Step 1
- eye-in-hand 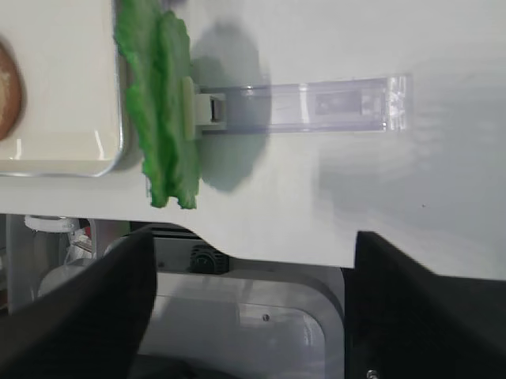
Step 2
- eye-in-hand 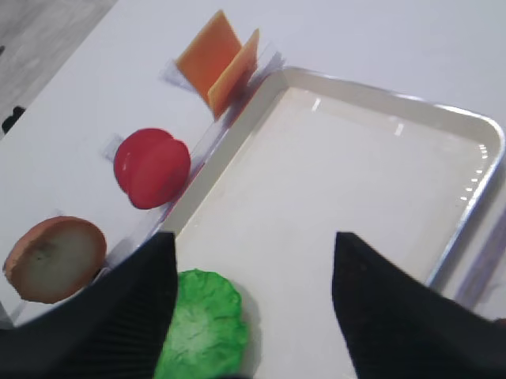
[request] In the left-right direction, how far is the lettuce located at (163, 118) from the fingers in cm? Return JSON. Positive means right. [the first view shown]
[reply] {"right_cm": -4.4}
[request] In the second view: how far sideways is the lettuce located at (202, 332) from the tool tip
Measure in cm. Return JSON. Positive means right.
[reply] {"right_cm": -4.5}
